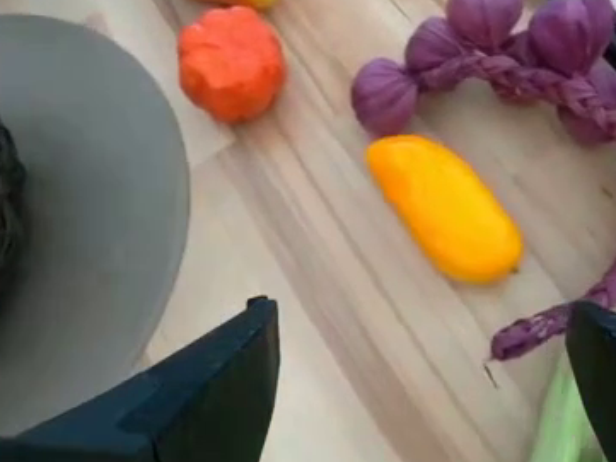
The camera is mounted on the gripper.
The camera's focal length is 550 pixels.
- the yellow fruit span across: 0.053 m
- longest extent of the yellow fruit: 0.110 m
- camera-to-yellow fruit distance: 0.329 m
